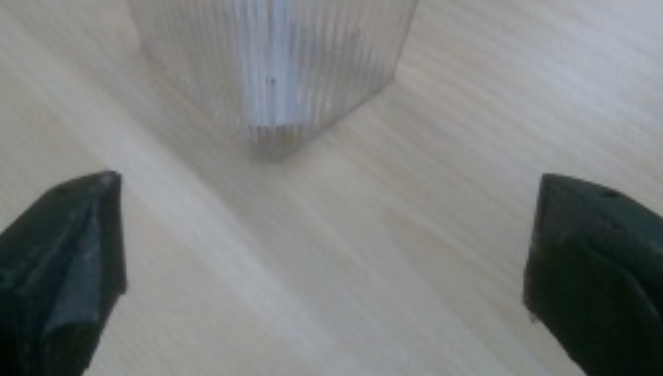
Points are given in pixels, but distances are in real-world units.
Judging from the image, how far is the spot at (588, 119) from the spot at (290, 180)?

5.4 inches.

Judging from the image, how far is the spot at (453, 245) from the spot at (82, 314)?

6.6 inches.

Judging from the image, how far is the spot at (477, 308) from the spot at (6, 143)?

7.9 inches.

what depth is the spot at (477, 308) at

8.3 inches.

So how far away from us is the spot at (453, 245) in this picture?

8.8 inches.

